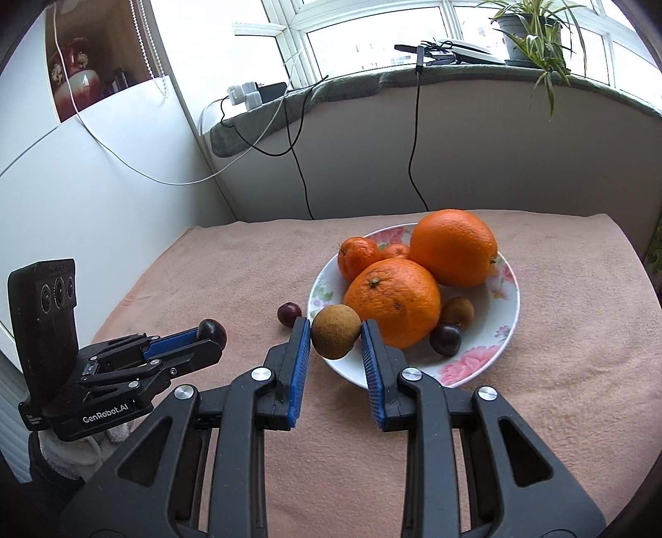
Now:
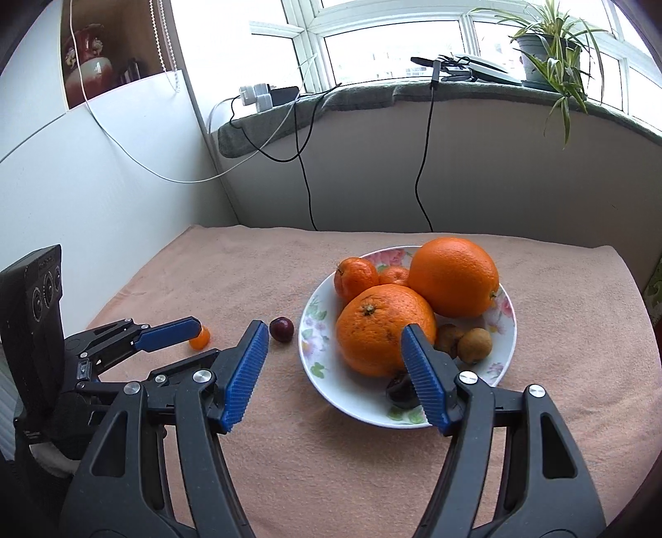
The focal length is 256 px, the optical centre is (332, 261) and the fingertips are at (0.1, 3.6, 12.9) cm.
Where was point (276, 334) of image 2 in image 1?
[285, 320]
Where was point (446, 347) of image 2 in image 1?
[451, 313]
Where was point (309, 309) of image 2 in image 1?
[315, 291]
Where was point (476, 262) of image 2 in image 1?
[473, 230]
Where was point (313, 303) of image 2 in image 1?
[318, 285]
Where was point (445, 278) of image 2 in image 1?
[445, 247]
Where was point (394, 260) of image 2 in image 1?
[394, 238]
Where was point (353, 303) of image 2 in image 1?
[359, 278]
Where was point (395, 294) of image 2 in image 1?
[398, 266]
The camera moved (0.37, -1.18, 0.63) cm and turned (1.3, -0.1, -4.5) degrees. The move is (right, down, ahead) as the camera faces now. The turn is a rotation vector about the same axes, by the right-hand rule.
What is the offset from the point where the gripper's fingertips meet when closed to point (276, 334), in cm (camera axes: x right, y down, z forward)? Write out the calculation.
Match in image 1: (285, 320)
Lens distortion: too large to triangulate
Estimated depth ≈ 23.3 cm
Right of the camera ≈ -5.3 cm
Down from the camera ≈ 7.0 cm
From the fingertips = (right, down, depth) − fingertips = (-5.3, 7.0, 23.3) − (0.1, 3.6, 12.9) = (-5.4, 3.4, 10.4) cm
Would the fingertips close on that exact spot? no
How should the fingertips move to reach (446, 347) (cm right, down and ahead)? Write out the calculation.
Match in image 1: (451, 313)
Lens distortion: too large to triangulate
Estimated depth ≈ 16.6 cm
Right of the camera ≈ 8.4 cm
Down from the camera ≈ 6.4 cm
From the fingertips = (right, down, depth) − fingertips = (8.4, 6.4, 16.6) − (0.1, 3.6, 12.9) = (8.3, 2.8, 3.7) cm
Would the fingertips close on that exact spot? no
